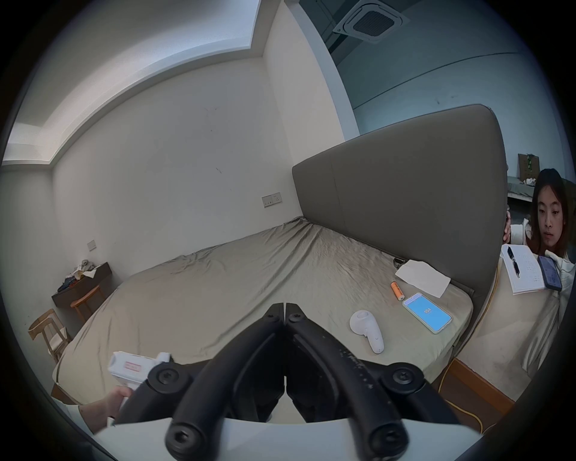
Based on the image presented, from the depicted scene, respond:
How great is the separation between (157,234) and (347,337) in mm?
1724

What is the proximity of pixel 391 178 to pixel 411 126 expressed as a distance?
19.9cm

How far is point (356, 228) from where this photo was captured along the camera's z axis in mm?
829

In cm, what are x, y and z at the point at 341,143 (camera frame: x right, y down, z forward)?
(28.1, -46.3, 79.6)

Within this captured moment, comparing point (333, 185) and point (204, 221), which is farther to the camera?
point (204, 221)

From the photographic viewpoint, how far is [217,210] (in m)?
1.46

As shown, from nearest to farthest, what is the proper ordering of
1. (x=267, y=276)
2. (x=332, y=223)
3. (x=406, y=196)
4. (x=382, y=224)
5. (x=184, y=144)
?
(x=406, y=196) < (x=382, y=224) < (x=267, y=276) < (x=332, y=223) < (x=184, y=144)

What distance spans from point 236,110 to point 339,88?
40.78 inches

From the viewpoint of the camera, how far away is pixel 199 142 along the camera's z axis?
1281 mm

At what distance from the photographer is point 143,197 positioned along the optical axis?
1218 millimetres

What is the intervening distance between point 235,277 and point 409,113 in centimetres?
563.7

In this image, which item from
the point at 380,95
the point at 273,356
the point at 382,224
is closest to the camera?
the point at 273,356

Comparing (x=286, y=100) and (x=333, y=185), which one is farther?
(x=286, y=100)

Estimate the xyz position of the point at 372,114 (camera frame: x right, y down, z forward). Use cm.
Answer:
(285.5, -393.9, 443.8)

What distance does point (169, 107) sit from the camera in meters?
1.09

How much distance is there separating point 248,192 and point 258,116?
2.463 feet

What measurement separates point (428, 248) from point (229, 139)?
161.9 cm

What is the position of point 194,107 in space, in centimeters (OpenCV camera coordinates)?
(-88.7, -116.7, 118.1)

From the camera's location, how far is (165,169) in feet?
4.05

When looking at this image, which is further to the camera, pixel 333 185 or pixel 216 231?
pixel 216 231

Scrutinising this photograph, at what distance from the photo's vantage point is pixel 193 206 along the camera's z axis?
4.552 feet

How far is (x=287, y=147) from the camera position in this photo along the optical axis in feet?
4.95

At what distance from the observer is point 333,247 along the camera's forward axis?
88.4 centimetres
